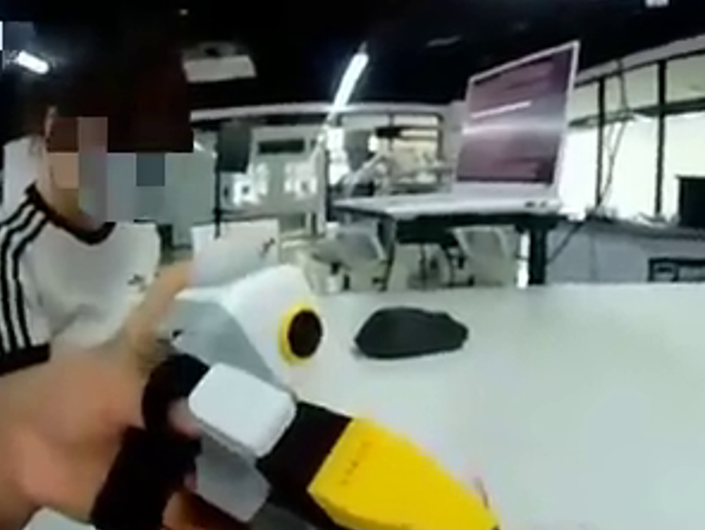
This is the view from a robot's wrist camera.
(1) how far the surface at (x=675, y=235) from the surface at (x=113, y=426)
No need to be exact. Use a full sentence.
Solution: A straight line from the surface at (x=675, y=235) to the surface at (x=113, y=426) would be 2.5 meters long.
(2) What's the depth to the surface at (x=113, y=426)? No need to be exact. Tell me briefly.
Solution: The depth at the surface at (x=113, y=426) is 0.2 meters.
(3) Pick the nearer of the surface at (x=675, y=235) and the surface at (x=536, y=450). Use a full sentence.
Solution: Comparing the surface at (x=675, y=235) and the surface at (x=536, y=450), the smaller distance from the camera belongs to the surface at (x=536, y=450).
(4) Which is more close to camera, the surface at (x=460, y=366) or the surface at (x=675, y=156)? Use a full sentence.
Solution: Depth-wise, of the surface at (x=460, y=366) and the surface at (x=675, y=156), the nearer is the surface at (x=460, y=366).
